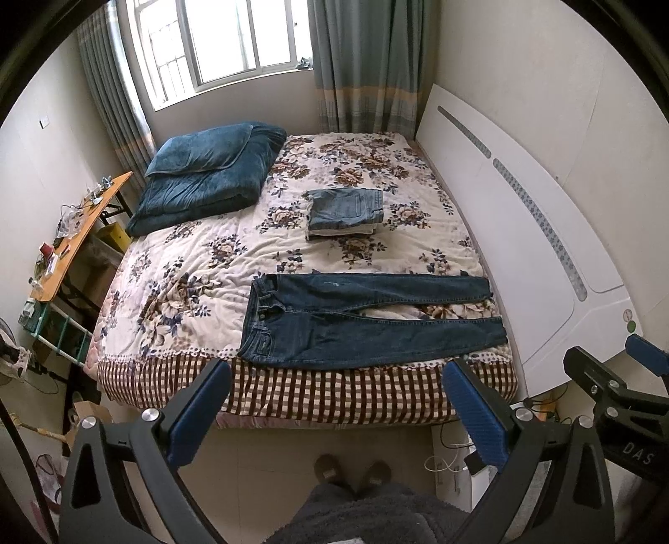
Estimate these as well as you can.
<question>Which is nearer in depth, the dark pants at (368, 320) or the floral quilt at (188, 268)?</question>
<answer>the dark pants</answer>
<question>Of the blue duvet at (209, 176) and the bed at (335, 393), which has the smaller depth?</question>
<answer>the bed</answer>
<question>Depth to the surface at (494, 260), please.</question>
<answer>89.7 cm</answer>
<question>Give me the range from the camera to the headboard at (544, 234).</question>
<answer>63.1 cm</answer>
